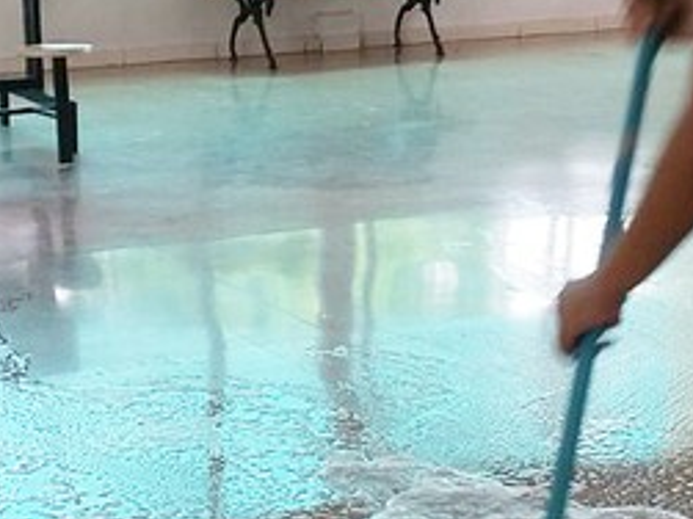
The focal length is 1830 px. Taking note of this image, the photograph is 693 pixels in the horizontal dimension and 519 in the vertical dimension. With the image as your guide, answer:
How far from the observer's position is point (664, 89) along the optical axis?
27.7 ft

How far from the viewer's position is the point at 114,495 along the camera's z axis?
11.4 feet

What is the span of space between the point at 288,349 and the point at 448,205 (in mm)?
1739

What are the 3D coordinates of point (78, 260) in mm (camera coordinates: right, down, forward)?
(-782, 4, 5358)

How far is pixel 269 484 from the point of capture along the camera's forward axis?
3.52 metres

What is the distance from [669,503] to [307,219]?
2646 mm

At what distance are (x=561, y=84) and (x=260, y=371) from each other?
4.97 meters

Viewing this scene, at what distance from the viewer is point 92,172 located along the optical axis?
6.74 meters

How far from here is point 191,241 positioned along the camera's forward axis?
18.3 ft

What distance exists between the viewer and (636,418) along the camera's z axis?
3.87m

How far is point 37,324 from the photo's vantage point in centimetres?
469

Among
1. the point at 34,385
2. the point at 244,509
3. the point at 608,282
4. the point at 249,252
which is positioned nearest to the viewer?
the point at 608,282

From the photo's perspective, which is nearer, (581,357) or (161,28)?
(581,357)

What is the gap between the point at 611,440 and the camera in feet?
12.2

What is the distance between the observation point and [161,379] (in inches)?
166

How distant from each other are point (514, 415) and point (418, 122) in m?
3.96

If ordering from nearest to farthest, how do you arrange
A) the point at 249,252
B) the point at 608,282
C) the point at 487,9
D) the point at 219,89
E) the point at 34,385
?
the point at 608,282
the point at 34,385
the point at 249,252
the point at 219,89
the point at 487,9

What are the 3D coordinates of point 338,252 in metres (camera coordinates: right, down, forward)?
(-0.02, -0.02, 5.40)

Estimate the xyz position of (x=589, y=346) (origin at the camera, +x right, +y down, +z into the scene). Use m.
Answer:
(0.24, 0.09, 1.80)

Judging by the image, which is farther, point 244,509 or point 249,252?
point 249,252

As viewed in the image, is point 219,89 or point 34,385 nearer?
point 34,385

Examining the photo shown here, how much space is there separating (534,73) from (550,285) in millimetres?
4429

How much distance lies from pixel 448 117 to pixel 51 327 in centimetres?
356
